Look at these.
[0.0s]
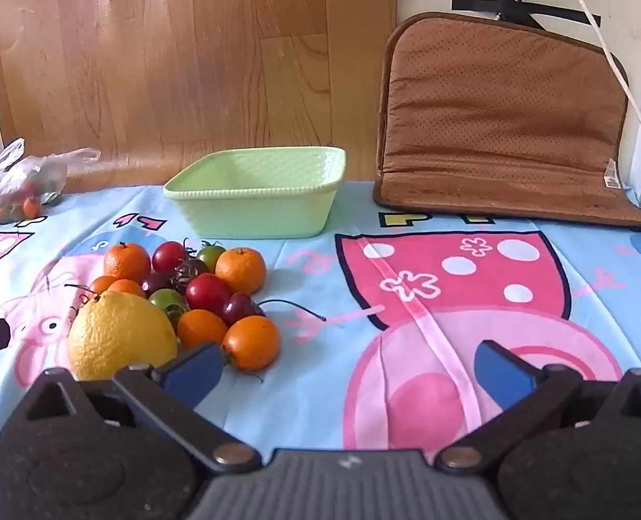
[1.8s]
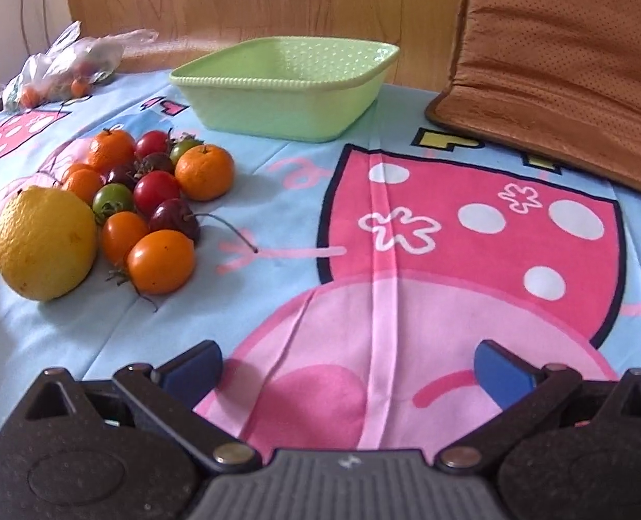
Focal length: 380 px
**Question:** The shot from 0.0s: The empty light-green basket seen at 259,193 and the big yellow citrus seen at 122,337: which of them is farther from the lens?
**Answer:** The empty light-green basket

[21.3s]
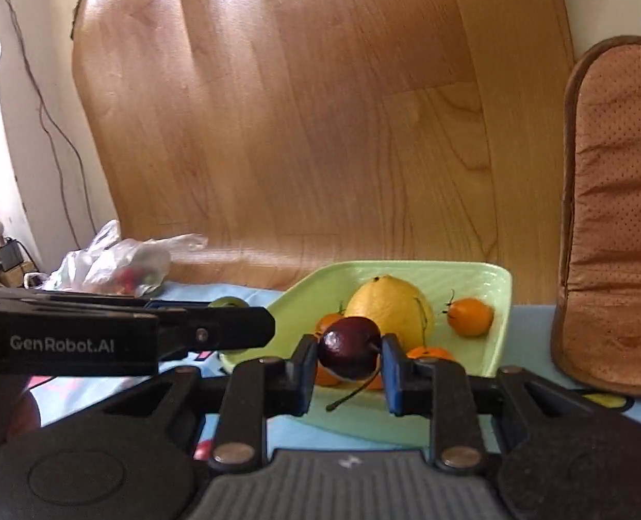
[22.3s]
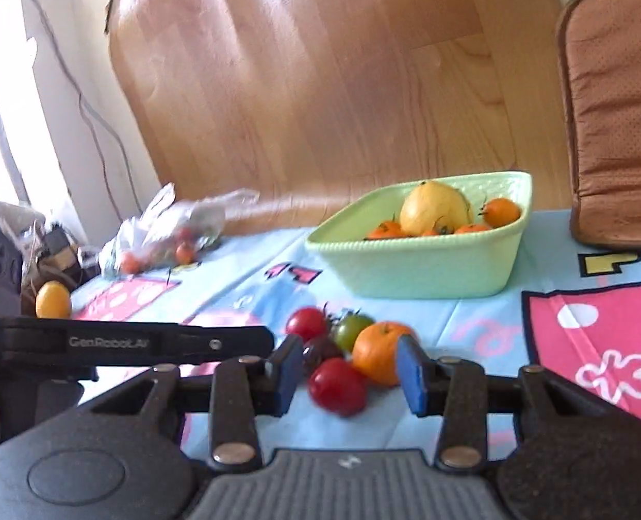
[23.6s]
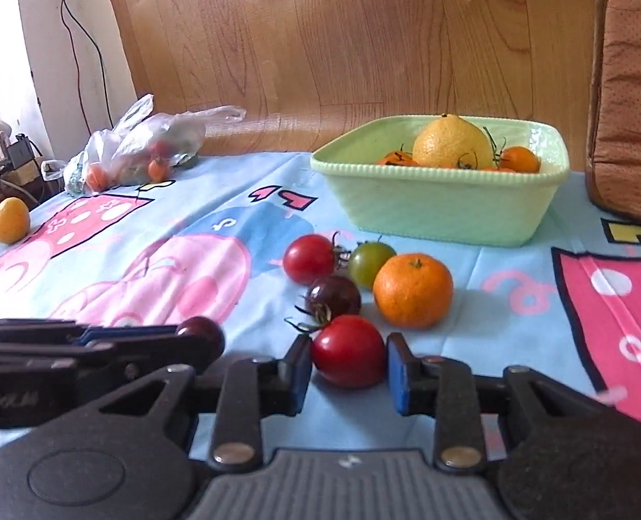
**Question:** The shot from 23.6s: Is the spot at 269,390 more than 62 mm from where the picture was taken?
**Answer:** Yep

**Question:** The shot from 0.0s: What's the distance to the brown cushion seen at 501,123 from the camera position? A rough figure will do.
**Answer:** 458 mm

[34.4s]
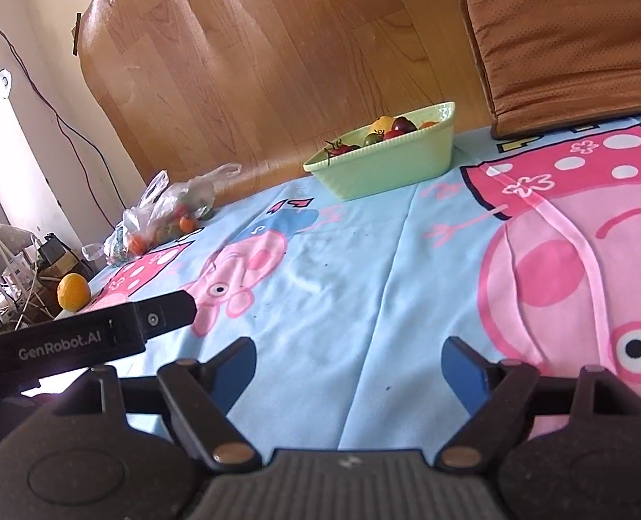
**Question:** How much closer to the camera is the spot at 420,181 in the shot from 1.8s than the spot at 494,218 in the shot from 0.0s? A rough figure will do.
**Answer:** 133 mm

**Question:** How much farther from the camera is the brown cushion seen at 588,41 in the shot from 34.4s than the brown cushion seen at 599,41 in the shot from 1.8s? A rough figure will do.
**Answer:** 101 mm

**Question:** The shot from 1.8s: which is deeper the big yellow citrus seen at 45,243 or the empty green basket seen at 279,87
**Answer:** The empty green basket

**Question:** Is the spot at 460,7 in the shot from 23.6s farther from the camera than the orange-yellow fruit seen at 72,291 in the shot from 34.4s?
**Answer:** Nope

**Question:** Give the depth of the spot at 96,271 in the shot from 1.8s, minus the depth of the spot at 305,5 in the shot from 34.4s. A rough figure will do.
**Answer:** -286 mm

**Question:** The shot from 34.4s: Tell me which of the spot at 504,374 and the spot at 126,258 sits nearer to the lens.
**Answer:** The spot at 504,374

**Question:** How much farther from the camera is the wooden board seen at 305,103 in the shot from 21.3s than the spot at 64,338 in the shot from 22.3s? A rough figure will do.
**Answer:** 241 mm

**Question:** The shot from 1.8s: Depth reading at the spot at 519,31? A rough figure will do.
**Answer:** 307 mm

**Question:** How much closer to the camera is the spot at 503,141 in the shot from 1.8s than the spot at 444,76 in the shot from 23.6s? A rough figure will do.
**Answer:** 110 mm

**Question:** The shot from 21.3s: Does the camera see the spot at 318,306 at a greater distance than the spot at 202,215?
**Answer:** Nope

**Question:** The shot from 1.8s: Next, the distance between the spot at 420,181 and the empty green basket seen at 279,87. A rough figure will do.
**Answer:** 113 mm

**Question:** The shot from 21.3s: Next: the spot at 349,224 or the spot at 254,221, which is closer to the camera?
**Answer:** The spot at 349,224

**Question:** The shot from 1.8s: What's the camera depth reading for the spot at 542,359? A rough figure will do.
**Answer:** 141 mm

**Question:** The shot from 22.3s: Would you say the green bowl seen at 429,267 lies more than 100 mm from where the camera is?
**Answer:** Yep

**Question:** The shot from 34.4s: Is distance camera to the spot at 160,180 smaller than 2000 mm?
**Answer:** Yep

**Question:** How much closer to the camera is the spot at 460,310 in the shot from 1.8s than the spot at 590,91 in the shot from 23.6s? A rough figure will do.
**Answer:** 133 mm

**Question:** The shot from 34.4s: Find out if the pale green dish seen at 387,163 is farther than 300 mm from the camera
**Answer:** Yep

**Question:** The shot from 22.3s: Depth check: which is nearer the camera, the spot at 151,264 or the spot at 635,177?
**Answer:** The spot at 635,177

